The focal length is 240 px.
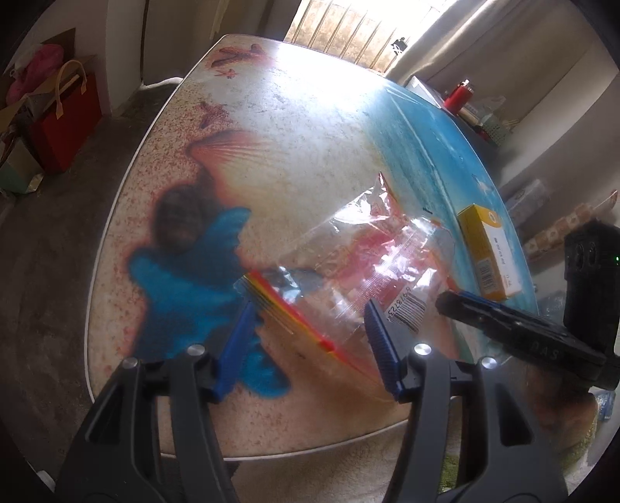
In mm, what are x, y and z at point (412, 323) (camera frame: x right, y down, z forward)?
(68, 52, 146)

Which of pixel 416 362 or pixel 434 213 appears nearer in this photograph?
pixel 416 362

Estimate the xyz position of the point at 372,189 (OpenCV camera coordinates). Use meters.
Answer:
(0.055, -0.052, 0.210)

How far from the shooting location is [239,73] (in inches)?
9.12

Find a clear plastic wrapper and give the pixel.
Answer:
[360, 267]

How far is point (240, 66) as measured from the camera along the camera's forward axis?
24.2 centimetres

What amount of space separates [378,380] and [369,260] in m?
0.08

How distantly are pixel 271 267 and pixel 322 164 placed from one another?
4.27 inches

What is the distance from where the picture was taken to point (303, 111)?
0.759ft

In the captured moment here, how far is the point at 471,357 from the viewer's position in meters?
0.17

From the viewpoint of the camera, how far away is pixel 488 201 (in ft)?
1.12

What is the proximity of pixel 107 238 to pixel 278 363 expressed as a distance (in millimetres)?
131

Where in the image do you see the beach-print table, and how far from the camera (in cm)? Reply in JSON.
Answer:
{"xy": [294, 128], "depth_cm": 21.2}

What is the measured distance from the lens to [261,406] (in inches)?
4.19

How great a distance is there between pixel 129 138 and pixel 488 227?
3.627ft

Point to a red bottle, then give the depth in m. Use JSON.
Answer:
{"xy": [458, 94], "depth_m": 0.755}

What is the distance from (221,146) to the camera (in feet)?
0.56

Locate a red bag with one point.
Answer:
(66, 116)

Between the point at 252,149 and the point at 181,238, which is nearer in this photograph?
the point at 181,238

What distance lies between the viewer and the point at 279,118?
212 millimetres

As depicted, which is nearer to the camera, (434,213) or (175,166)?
(175,166)
